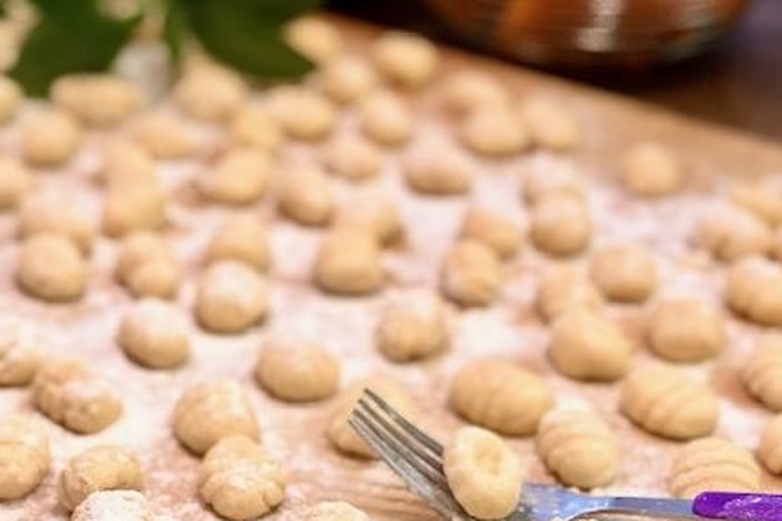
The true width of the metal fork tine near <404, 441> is 0.4 centimetres.
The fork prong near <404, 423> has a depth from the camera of 52.0 centimetres.
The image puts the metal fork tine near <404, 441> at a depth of 51.8 centimetres.
